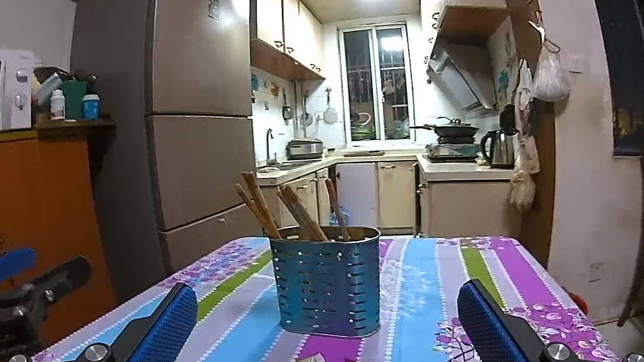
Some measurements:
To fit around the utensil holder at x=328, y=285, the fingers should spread 13.9 cm.
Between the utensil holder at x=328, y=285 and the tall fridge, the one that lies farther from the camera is the tall fridge.
